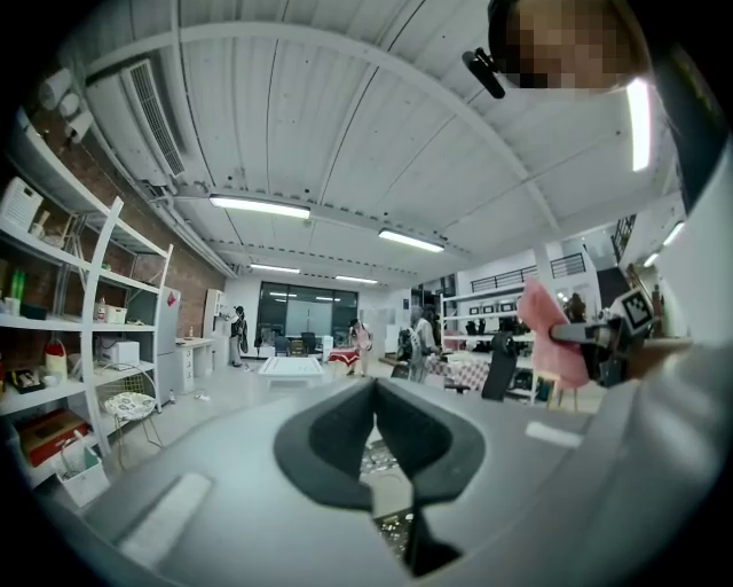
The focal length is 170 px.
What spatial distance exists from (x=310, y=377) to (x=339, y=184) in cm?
217.0

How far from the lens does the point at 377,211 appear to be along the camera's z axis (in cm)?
243.8

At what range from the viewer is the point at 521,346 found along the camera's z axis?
3.155m

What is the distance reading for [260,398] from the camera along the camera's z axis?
219.8 cm

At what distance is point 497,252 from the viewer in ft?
11.180

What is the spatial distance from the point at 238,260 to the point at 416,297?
19.177 feet

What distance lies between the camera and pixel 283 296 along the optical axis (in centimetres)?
487.0

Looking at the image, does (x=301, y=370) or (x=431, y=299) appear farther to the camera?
(x=431, y=299)

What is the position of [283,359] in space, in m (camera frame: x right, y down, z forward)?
(-1.070, 0.809, 1.892)

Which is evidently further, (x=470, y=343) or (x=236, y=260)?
(x=236, y=260)

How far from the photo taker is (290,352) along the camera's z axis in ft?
14.537

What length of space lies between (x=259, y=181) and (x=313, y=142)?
0.925 metres

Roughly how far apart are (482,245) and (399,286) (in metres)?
2.840

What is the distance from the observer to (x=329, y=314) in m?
5.273

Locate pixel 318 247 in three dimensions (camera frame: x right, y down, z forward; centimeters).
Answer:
(-114.6, -100.8, 361.6)

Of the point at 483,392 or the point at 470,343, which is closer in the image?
the point at 483,392

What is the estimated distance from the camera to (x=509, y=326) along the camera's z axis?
9.640 ft
